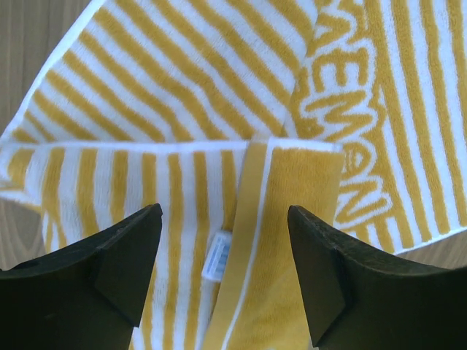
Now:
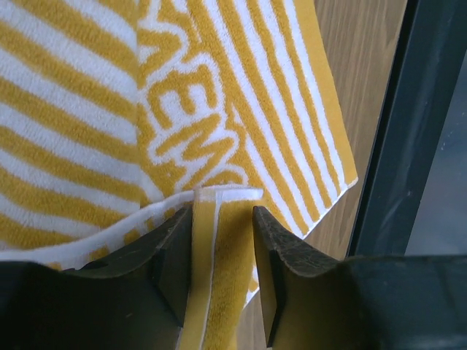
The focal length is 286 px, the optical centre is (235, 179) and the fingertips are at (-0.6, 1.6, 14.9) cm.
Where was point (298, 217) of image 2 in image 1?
[421, 219]
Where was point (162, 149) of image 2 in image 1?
[310, 107]
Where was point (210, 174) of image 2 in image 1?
[342, 140]
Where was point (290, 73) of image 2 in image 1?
[451, 70]
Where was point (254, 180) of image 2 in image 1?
[382, 161]
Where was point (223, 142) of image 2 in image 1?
[362, 117]
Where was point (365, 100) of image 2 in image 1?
out of view
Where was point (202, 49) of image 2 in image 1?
[366, 35]
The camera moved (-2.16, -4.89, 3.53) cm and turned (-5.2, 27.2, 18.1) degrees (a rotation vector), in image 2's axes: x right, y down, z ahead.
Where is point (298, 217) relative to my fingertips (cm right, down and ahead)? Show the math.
Same point in image 1: (421, 219)
Lens distortion: small
Corrected for the turn = (421, 219) rotated by (5.2, -27.2, -18.1) degrees = (265, 158)
Parallax in y = 158 − 217 = -59 px
Pixels from centre = 158 − 179 = -21 px
Depth = (focal length × move down − pixels from centre × move ahead) ÷ parallax = (286 × (-4.89) − (-21) × 3.53) ÷ (-59) = (-1398.54 − (-74.13)) ÷ (-59) = -1324.41 ÷ (-59) = 22.4 cm
Right of the camera = (x − centre x) × depth ÷ focal length = (298 − 235) × 22.4 ÷ 286 = 4.9 cm
Down from the camera = (y − centre y) × depth ÷ focal length = (217 − 179) × 22.4 ÷ 286 = 3.0 cm
Offset = (right, down, depth) − fingertips = (4.9, 3.0, 22.4) − (-0.6, 1.6, 14.9) = (5.5, 1.4, 7.5) cm
Would the fingertips close on that exact spot? no
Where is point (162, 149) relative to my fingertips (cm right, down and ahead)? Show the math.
Same point in image 1: (310, 107)
Lens distortion: small
Corrected for the turn = (310, 107) rotated by (5.2, -27.2, -18.1) degrees = (142, 79)
Parallax in y = 79 − 149 = -70 px
Pixels from centre = 79 − 179 = -100 px
Depth = (focal length × move down − pixels from centre × move ahead) ÷ parallax = (286 × (-4.89) − (-100) × 3.53) ÷ (-70) = (-1398.54 − (-353)) ÷ (-70) = -1045.54 ÷ (-70) = 14.9 cm
Right of the camera = (x − centre x) × depth ÷ focal length = (162 − 235) × 14.9 ÷ 286 = -3.8 cm
Down from the camera = (y − centre y) × depth ÷ focal length = (149 − 179) × 14.9 ÷ 286 = -1.6 cm
Offset = (right, down, depth) − fingertips = (-3.8, -1.6, 14.9) − (-0.6, 1.6, 14.9) = (-3.2, -3.2, 0.0) cm
Would the fingertips close on that exact spot? no
